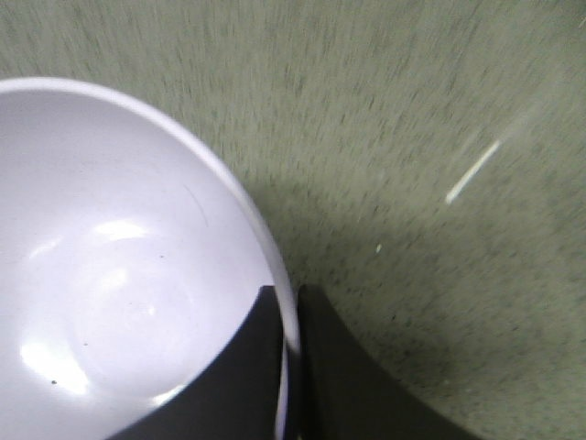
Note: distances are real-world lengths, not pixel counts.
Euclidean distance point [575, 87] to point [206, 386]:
15in.
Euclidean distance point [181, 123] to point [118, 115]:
7in.
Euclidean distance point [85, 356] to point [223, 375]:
4in.
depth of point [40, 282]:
6in.
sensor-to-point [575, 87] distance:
14in.
